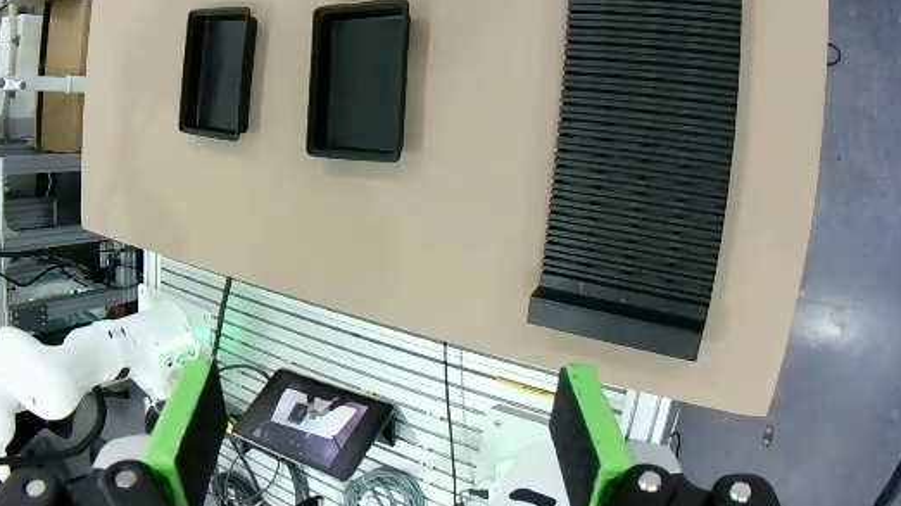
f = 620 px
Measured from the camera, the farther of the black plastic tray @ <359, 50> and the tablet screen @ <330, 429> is the tablet screen.
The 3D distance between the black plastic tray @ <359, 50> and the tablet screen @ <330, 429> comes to 57.1 cm.
